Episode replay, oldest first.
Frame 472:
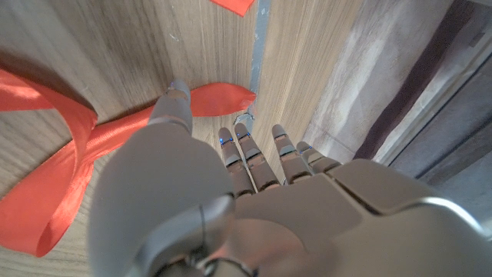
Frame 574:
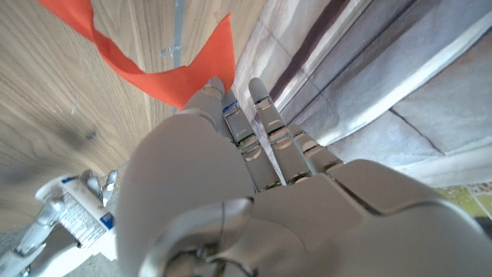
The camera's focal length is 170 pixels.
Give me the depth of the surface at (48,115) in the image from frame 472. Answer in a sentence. The camera is 0.118 m from the surface at (48,115) in the image from frame 472.
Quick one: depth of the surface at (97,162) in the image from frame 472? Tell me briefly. Looks like 0.160 m.
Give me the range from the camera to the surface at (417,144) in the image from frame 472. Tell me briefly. 0.327 m, roughly.
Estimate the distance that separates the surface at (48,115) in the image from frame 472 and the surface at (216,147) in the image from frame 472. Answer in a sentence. It's about 0.178 m.
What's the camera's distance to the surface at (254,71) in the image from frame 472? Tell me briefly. Roughly 0.231 m from the viewpoint.
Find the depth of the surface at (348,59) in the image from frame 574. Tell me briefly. Around 0.363 m.
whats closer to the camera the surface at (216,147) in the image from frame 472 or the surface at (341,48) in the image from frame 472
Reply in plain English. Going with the surface at (216,147) in the image from frame 472.
